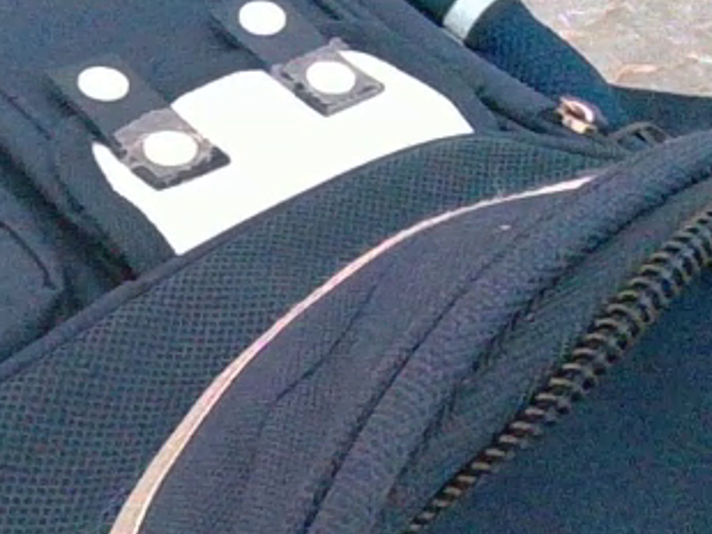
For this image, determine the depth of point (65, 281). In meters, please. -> 0.231 meters.
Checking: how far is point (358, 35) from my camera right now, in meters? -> 0.292 meters.
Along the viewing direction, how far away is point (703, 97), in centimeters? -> 37.6 centimeters.
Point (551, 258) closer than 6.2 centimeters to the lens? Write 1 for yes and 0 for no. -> 0
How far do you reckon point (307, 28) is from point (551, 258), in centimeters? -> 20.9 centimeters.
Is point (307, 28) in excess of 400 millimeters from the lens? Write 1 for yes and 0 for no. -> 0
